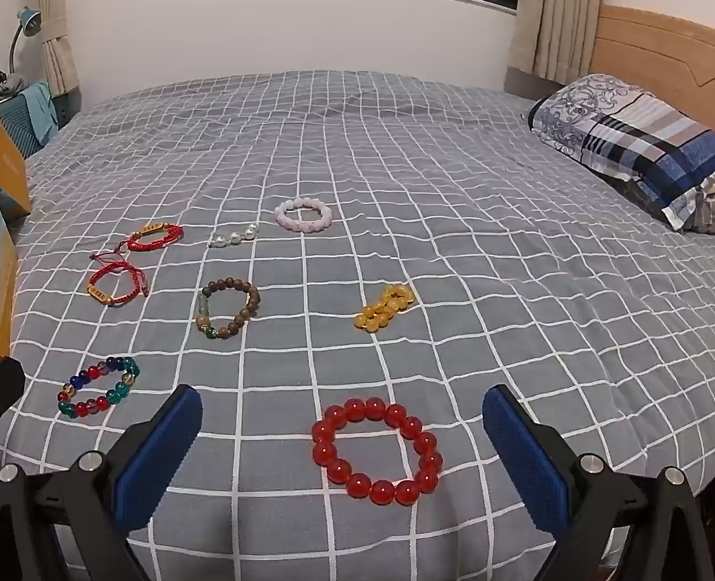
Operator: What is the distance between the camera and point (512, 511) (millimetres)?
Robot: I'd say 156 mm.
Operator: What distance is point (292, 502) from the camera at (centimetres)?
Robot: It's roughly 15.7 cm from the lens.
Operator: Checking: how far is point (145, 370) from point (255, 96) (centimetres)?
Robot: Around 95.3 cm.
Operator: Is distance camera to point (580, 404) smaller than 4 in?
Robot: No
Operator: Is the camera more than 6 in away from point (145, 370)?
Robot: Yes
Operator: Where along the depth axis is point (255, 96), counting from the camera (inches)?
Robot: That's 35.4 in.
